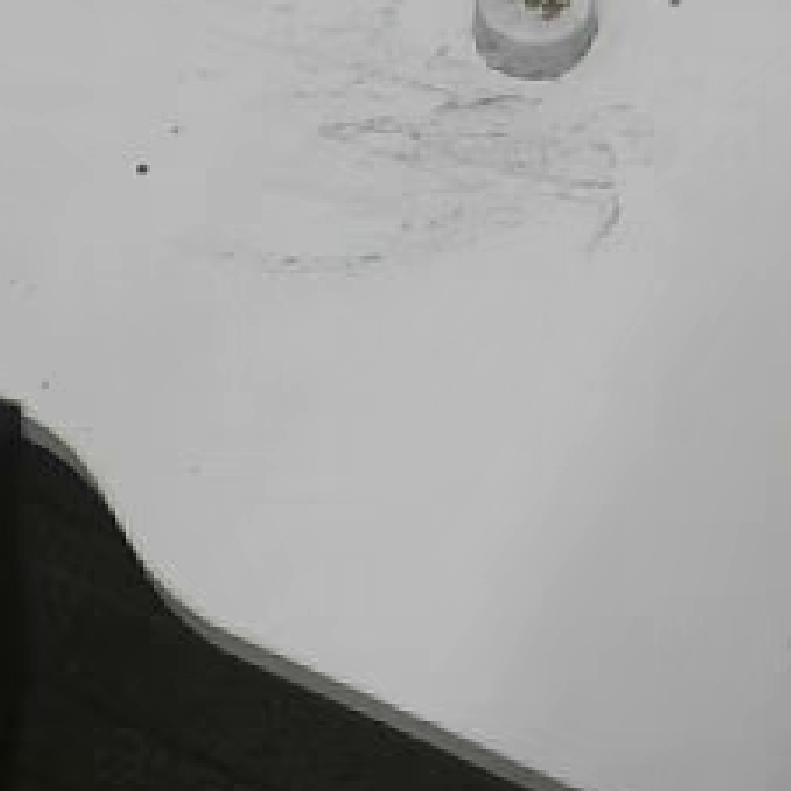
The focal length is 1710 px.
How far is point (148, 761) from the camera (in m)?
1.179
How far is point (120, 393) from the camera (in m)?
0.374
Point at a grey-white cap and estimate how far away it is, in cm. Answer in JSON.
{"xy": [537, 15], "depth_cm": 41.4}
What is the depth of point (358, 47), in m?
0.425
